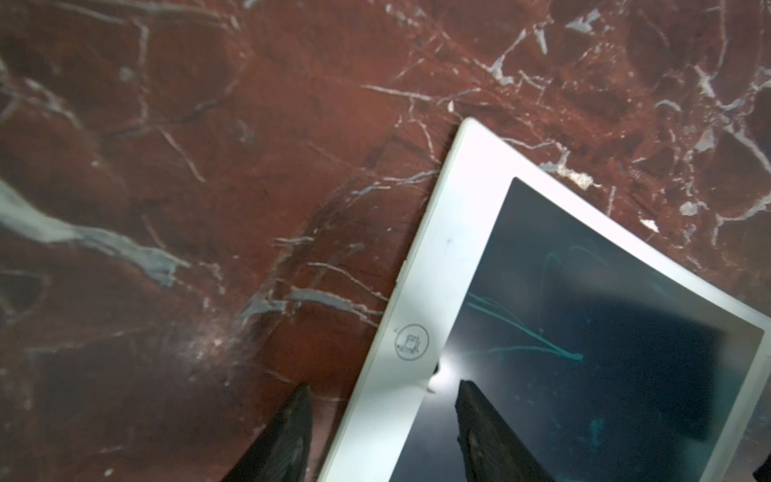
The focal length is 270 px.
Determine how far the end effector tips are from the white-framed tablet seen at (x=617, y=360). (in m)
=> 0.123
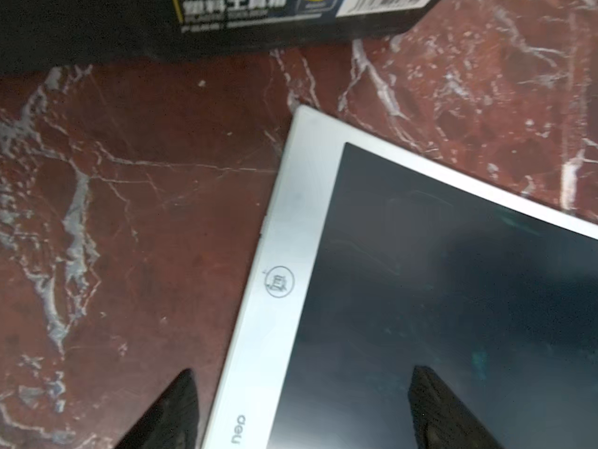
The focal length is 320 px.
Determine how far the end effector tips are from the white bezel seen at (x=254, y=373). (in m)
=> 0.058
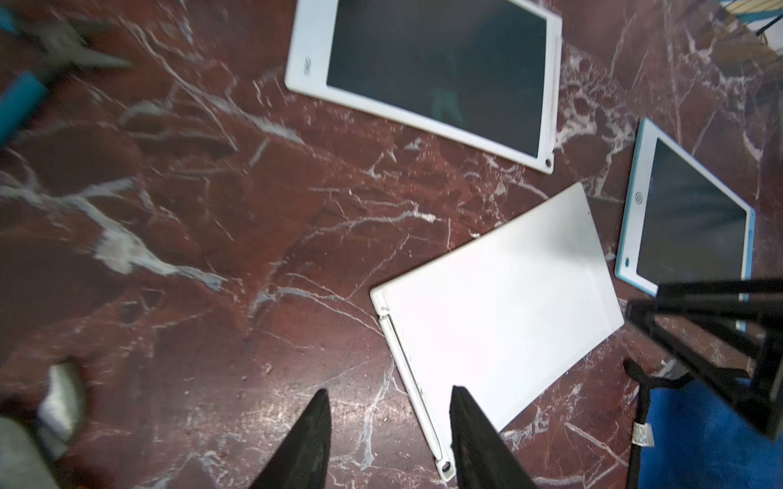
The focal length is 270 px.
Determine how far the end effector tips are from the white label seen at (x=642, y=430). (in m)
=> 0.372
